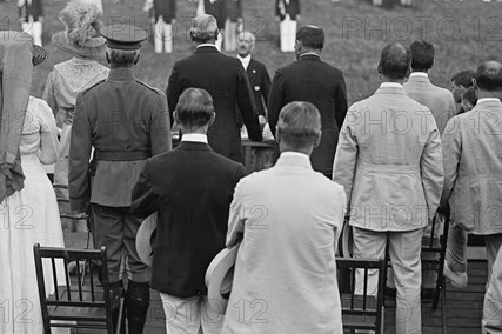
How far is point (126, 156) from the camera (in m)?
5.418
